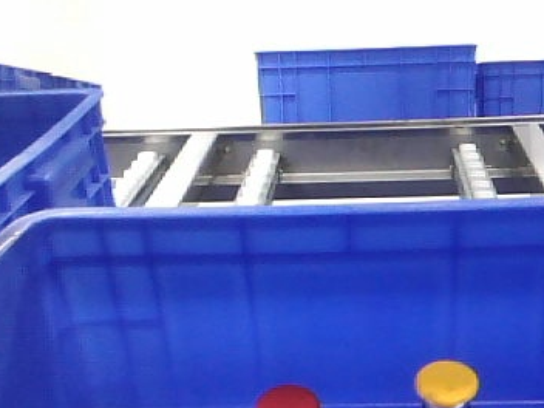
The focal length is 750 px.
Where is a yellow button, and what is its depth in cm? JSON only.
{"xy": [445, 382], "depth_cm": 45.3}
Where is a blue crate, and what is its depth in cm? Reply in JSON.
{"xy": [362, 82], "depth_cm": 141.5}
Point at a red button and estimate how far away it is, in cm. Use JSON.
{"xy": [286, 407], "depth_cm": 44.3}
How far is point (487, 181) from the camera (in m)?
0.969
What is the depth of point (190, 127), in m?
1.129
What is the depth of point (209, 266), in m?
0.500
